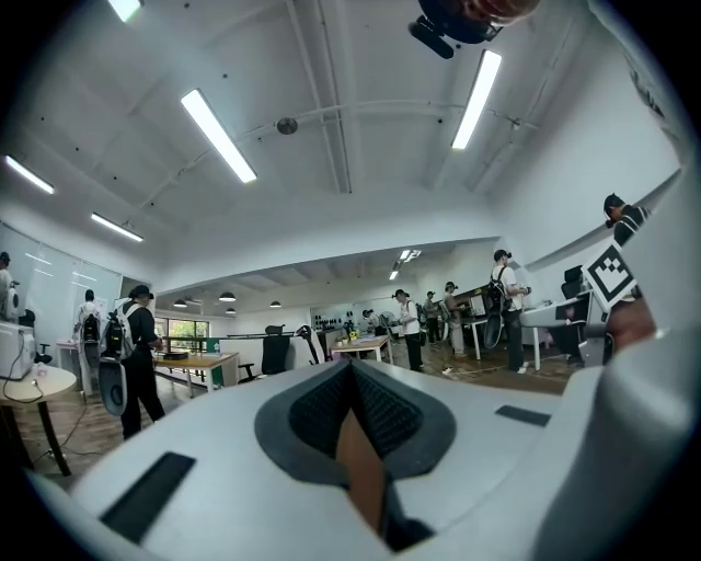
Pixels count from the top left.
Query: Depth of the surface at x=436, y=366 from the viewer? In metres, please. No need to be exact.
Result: approx. 2.8 m
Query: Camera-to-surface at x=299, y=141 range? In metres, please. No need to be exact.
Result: approx. 2.0 m
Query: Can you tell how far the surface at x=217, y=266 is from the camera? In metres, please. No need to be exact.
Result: approx. 2.8 m
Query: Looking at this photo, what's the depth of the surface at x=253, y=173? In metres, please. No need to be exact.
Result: approx. 1.6 m
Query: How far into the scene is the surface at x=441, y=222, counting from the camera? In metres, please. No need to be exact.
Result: approx. 2.6 m
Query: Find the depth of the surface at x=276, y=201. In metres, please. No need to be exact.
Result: approx. 3.0 m
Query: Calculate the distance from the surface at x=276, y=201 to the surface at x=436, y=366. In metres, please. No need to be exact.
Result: approx. 4.6 m
